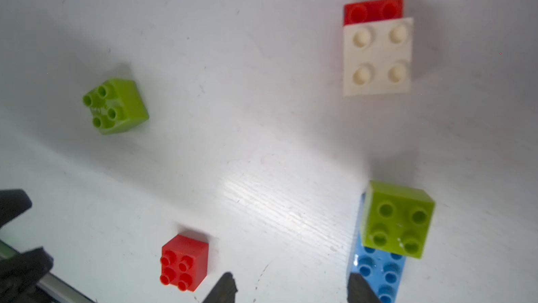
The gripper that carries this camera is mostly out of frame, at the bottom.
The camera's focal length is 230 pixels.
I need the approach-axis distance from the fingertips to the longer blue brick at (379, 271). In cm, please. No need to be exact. roughly 4 centimetres
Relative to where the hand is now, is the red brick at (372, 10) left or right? right
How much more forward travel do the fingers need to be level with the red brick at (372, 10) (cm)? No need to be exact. roughly 8 centimetres
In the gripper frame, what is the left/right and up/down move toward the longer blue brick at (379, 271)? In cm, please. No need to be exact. 6 centimetres to the right, then 4 centimetres down
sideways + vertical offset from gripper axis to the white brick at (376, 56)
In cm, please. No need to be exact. 4 centimetres to the right, then 8 centimetres up
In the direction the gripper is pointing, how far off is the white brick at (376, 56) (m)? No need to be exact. roughly 0.06 metres
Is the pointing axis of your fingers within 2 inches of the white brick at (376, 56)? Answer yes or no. no
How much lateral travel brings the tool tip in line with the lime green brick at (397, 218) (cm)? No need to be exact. 6 centimetres to the right
